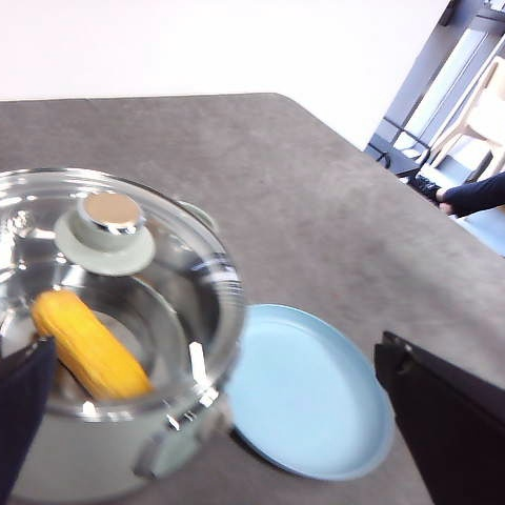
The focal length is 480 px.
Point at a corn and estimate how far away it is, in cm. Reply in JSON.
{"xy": [89, 343], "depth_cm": 32.7}
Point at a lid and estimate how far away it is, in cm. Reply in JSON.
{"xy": [33, 264], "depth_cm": 41.6}
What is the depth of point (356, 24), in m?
1.196
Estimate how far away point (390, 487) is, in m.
0.466
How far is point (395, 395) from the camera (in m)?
0.123
